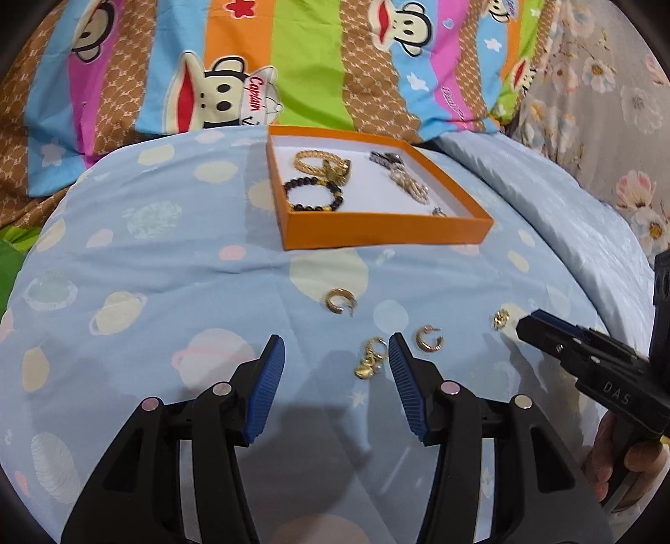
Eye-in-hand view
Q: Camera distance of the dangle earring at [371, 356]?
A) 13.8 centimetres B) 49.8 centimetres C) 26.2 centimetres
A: A) 13.8 centimetres
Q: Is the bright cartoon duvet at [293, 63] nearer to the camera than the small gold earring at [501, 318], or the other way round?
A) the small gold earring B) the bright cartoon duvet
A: A) the small gold earring
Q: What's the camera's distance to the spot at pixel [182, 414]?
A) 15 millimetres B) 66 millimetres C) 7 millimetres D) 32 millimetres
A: B) 66 millimetres
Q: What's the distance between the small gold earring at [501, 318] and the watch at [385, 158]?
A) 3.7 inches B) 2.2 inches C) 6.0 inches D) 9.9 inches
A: D) 9.9 inches
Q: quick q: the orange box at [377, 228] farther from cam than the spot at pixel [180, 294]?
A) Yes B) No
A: A) Yes
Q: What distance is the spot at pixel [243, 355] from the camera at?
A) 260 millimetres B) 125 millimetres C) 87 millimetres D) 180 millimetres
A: B) 125 millimetres
